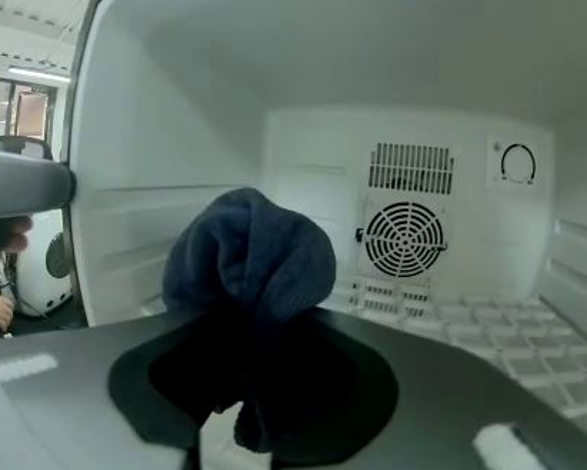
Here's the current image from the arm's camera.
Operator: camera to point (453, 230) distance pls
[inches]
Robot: 8
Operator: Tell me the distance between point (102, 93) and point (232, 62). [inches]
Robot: 4
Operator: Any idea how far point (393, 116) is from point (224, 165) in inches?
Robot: 7
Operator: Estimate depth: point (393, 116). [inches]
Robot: 8
